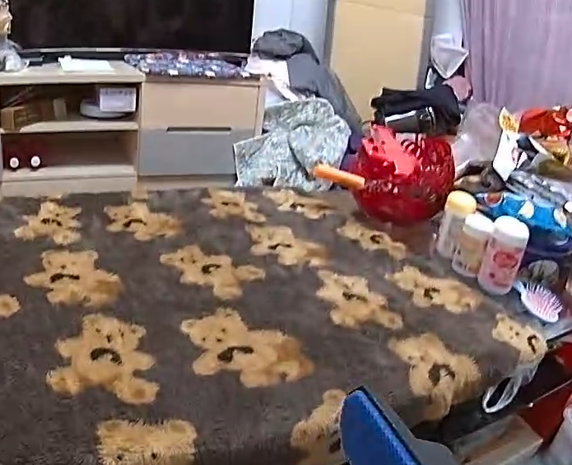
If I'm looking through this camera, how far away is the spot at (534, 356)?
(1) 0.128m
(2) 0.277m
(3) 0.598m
3
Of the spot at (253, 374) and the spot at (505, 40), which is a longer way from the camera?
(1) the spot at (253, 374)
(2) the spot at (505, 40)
2
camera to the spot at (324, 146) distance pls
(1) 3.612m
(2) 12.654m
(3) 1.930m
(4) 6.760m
3
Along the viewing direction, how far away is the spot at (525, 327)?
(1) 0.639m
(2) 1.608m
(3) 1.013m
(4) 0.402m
1
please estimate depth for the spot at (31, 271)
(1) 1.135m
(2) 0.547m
2
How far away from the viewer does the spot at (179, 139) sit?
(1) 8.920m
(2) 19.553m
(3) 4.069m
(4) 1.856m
4
